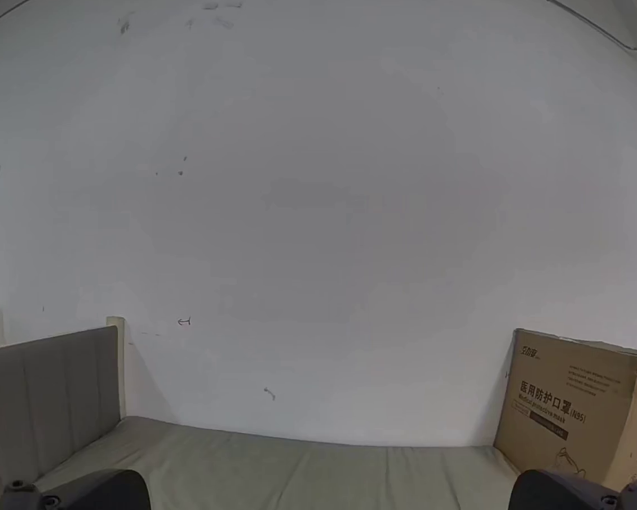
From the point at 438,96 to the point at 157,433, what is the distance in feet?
5.432

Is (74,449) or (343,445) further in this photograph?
(343,445)

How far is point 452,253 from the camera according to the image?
1099 mm

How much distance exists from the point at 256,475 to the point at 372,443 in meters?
0.477

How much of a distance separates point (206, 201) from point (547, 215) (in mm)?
1338

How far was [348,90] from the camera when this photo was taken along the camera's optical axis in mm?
1172

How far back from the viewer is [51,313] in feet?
3.502

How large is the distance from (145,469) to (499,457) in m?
1.210

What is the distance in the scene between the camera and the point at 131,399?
3.370 ft

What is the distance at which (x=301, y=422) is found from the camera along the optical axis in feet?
3.366

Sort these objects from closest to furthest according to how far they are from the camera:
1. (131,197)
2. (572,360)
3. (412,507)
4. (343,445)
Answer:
(412,507) → (572,360) → (343,445) → (131,197)

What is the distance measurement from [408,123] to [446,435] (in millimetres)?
1203

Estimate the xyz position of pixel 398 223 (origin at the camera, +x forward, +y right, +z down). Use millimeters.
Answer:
(1110, 279, -118)

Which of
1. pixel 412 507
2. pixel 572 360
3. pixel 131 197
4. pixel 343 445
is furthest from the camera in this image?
pixel 131 197

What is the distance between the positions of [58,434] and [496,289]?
5.023 ft

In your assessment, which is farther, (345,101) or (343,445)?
(345,101)

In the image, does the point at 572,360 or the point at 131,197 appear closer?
the point at 572,360

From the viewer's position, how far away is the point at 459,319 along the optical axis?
1.072 metres

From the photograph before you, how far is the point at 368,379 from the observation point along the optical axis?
1.046 metres

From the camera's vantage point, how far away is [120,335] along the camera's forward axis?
1027 millimetres

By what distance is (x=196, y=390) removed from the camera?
103.8 centimetres

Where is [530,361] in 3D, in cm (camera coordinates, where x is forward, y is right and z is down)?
(95.6, 77.7, 35.5)

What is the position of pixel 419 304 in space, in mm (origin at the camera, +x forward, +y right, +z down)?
(1077, 353, 167)
